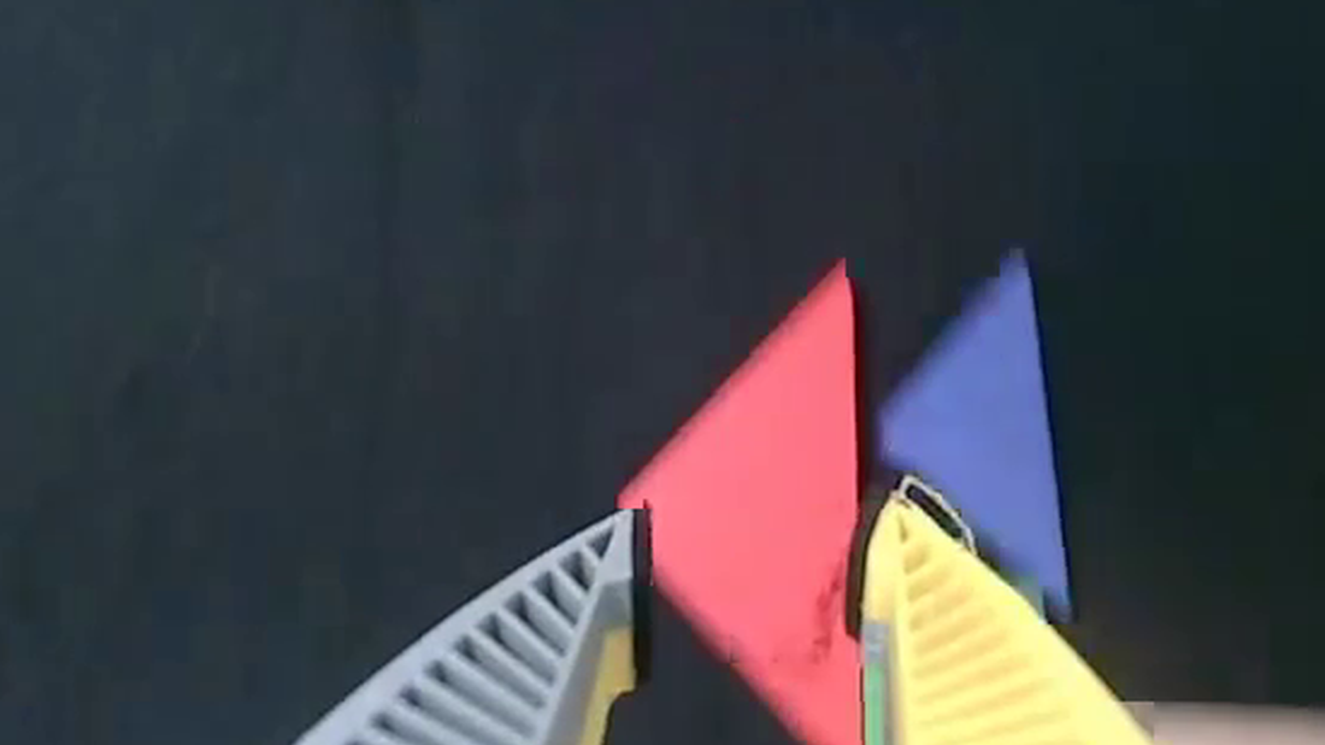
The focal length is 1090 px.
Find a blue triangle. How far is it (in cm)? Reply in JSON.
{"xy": [984, 420], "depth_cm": 21.6}
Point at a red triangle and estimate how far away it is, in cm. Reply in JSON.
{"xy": [767, 488], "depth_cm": 21.7}
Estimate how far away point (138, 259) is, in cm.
23.7
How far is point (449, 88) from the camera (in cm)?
24.0
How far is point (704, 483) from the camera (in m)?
0.218
